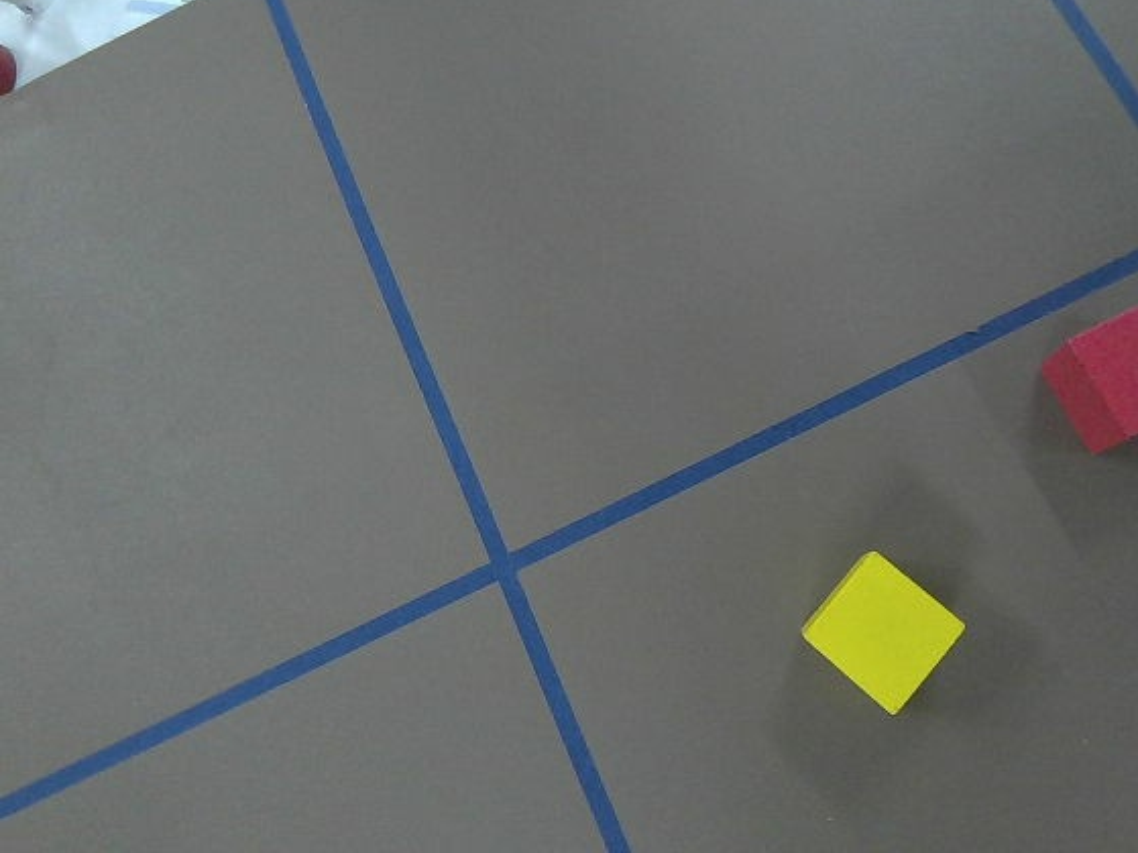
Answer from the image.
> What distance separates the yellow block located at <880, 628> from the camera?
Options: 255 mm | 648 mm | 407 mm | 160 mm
407 mm
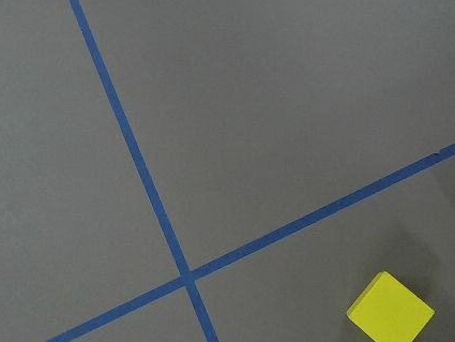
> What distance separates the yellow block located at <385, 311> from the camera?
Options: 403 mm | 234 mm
403 mm
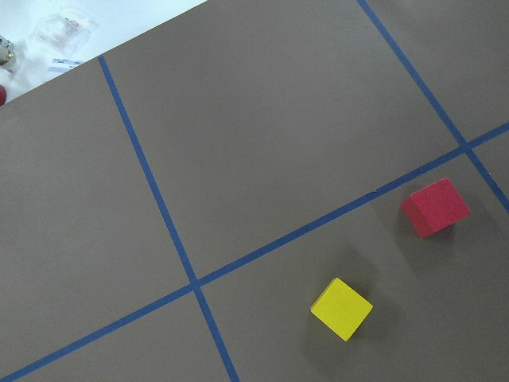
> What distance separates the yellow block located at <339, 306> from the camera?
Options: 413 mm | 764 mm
413 mm
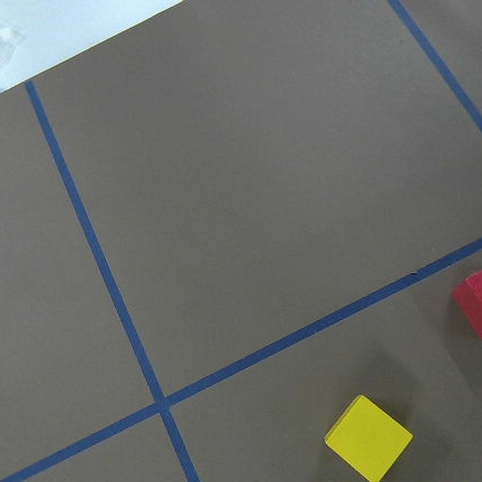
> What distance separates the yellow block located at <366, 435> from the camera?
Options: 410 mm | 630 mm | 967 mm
410 mm
